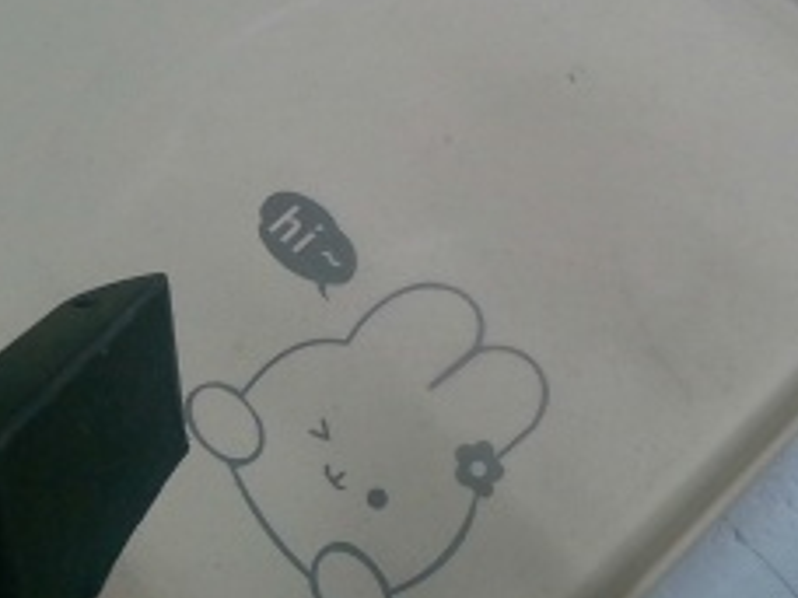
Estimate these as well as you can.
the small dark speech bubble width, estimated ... 18 mm
